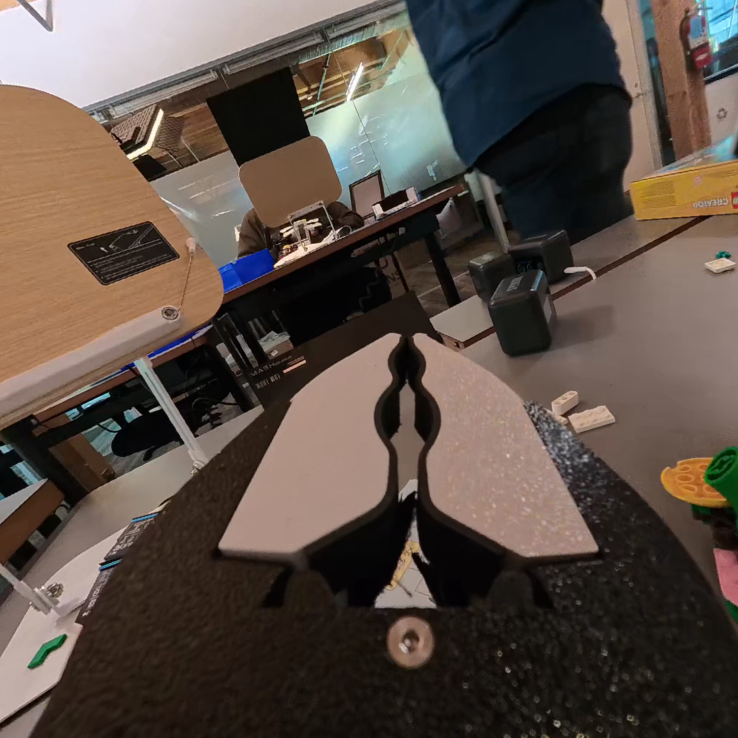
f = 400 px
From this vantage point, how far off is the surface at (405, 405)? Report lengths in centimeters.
38.5 cm
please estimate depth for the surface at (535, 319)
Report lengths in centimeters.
34.3 cm
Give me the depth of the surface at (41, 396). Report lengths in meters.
0.283 m
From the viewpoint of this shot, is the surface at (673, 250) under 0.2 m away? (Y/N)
N
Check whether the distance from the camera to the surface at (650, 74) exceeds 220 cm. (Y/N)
Y
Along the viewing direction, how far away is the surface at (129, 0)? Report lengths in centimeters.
304.6 cm
